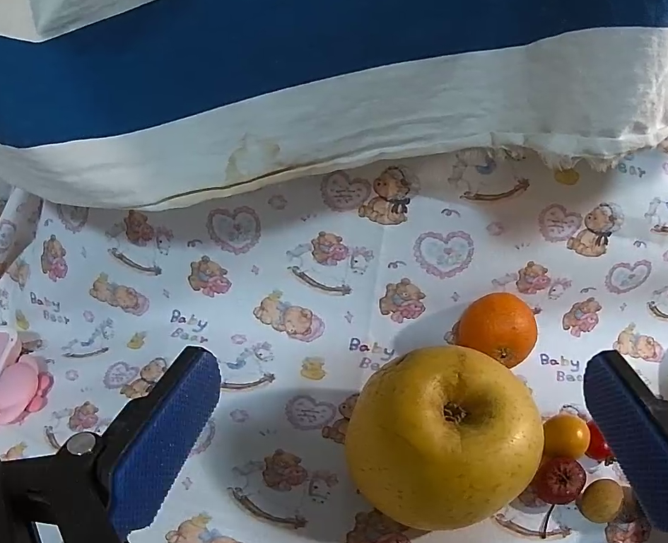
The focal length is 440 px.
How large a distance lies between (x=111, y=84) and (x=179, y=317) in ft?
0.573

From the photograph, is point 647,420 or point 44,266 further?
point 44,266

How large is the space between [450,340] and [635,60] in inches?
8.44

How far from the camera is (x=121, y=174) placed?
7.73 inches

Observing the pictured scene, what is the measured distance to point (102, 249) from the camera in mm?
282

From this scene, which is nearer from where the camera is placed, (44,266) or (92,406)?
(92,406)

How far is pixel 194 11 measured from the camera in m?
0.171

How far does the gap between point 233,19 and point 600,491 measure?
290mm

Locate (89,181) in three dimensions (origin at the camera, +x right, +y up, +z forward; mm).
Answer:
(-126, 41, 192)

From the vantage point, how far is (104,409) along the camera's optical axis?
0.238 meters

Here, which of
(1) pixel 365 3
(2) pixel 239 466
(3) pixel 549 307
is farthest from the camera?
(3) pixel 549 307

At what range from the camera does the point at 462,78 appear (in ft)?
0.550

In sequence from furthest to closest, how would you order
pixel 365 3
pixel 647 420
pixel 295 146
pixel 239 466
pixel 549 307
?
1. pixel 549 307
2. pixel 239 466
3. pixel 295 146
4. pixel 365 3
5. pixel 647 420

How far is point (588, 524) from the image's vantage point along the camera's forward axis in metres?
0.171

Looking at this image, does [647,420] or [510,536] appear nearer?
[647,420]

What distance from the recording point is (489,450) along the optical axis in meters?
0.148

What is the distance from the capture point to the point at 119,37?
0.177 m

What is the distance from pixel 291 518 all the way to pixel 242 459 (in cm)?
4.3

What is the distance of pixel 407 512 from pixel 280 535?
0.068 meters

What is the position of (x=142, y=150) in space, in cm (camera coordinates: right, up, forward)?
(-9.8, 5.7, 19.6)

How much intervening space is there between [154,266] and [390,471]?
213 mm

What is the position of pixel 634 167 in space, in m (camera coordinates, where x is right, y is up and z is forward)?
(0.185, 0.062, 0.216)

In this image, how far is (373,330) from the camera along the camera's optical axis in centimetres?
29.4
